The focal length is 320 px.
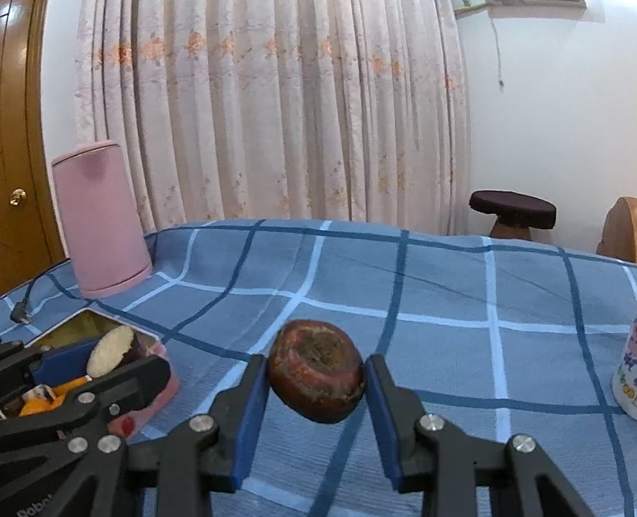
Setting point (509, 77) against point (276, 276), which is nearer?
point (276, 276)

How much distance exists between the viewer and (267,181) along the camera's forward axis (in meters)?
1.289

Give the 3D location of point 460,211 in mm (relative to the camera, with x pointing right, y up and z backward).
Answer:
(1125, 387, -2306)

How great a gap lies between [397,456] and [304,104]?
4.767ft

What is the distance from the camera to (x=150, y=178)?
973mm

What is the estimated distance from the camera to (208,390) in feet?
0.721

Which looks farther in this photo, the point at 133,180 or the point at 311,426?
the point at 133,180

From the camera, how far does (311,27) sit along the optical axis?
1.165 meters

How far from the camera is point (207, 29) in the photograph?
0.906 metres

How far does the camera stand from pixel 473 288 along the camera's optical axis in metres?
0.308

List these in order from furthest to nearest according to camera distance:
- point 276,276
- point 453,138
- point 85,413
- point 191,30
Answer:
point 453,138, point 191,30, point 276,276, point 85,413

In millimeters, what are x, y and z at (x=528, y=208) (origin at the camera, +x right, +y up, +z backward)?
(1252, 327, -1565)

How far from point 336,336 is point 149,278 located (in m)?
0.412

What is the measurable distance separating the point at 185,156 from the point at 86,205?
2.530 ft

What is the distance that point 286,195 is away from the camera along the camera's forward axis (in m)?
1.334

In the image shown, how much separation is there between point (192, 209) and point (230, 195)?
6.41 inches

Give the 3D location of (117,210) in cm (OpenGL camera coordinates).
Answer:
(-29.4, 7.6, -39.2)

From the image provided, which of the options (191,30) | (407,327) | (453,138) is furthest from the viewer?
(453,138)

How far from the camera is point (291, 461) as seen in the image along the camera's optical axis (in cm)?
16.2

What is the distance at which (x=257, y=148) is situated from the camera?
123.4 centimetres

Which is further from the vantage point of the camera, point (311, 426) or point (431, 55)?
point (431, 55)

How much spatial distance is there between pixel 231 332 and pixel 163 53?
108.5 centimetres

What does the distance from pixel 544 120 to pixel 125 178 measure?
2521 millimetres
